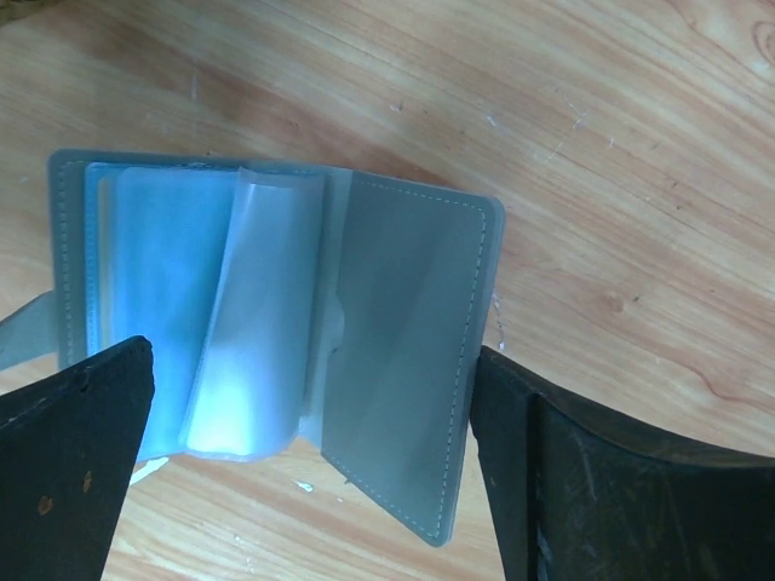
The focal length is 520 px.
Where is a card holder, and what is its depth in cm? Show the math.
Position in the image: (296, 275)
Edges: (56, 299), (473, 371)
Size in pixels = √((473 − 56)² + (371 − 299)²) = 423 px
Actual size ≈ 11.7 cm
Distance from the camera = focal length × actual size ÷ size in pixels = 520 × 11.7 ÷ 423 = 14.4 cm
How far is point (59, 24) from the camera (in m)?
0.167
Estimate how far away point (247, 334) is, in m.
0.157
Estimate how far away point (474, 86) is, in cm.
17.1
